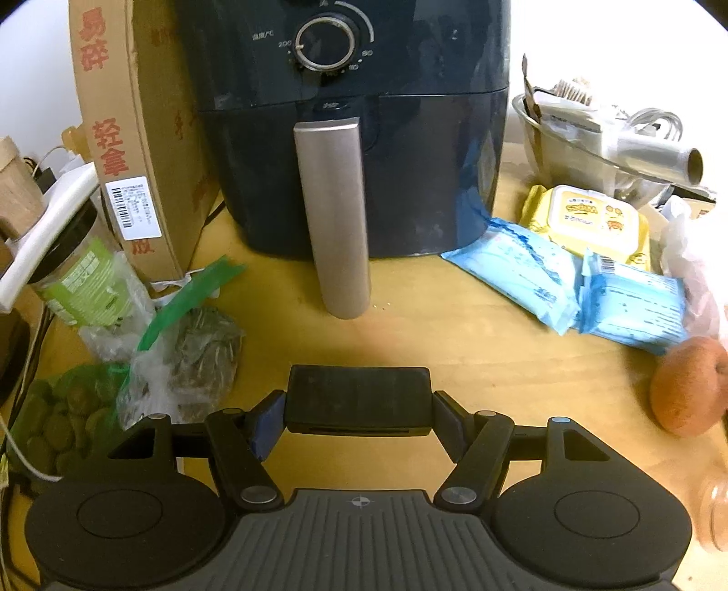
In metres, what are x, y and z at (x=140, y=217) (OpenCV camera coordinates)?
(-0.181, -0.081, 0.230)

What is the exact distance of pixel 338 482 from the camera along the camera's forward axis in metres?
0.195

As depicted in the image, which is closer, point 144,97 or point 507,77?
point 144,97

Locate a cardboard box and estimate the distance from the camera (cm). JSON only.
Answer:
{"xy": [127, 136], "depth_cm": 17.5}

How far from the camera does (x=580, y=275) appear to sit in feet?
0.799

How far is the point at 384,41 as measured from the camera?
0.144 metres

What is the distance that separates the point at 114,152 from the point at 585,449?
0.307 meters

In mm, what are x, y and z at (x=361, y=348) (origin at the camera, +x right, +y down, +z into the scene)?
(0, 24, 252)

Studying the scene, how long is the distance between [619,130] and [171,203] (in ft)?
1.318

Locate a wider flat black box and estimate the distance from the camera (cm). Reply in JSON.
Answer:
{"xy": [359, 398], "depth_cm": 13.8}

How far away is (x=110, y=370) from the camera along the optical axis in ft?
0.707

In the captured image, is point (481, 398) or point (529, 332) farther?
point (529, 332)

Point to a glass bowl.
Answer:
(591,141)

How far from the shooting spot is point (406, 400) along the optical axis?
0.136 m

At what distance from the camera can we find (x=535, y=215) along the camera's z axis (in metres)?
0.292

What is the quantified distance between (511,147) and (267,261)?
1.286 feet

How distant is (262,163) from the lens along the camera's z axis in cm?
21.7

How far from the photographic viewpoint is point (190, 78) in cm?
17.9

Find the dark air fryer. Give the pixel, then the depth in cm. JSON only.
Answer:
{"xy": [355, 127], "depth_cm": 14.8}

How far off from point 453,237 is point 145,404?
28.1 centimetres

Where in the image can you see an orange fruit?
(689, 387)

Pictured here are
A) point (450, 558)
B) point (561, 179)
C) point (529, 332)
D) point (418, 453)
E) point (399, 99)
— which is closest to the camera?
point (450, 558)
